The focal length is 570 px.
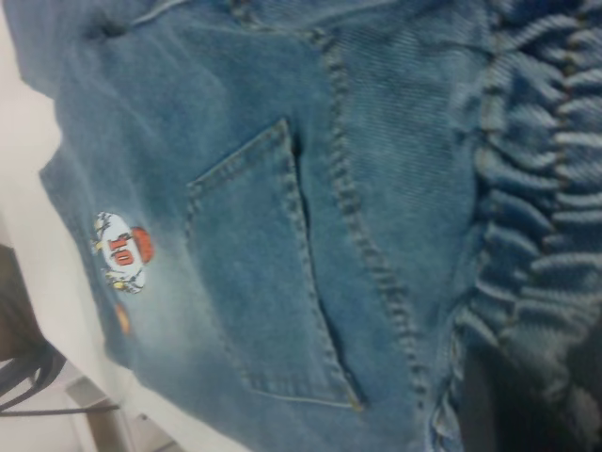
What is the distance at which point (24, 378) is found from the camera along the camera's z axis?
195.1 centimetres

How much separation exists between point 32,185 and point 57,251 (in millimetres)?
78

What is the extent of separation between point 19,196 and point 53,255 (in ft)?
0.351

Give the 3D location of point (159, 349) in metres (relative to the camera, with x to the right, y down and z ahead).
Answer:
(-0.101, 0.088, 0.426)

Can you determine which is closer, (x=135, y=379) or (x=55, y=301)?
(x=135, y=379)

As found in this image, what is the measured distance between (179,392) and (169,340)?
42mm

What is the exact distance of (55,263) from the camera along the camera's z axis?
0.660 m

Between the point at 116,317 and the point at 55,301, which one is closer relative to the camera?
the point at 116,317

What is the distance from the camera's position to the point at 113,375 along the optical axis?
600 mm

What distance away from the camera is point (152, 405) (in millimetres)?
521

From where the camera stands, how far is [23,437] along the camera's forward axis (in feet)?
10.329

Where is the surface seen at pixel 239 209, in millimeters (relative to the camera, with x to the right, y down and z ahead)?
(-27, -10, 270)

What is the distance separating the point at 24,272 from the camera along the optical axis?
0.832 m

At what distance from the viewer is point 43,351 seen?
1964 mm

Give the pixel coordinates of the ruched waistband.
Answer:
(537, 187)

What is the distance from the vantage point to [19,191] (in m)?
0.699

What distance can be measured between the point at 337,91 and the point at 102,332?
45.9 cm
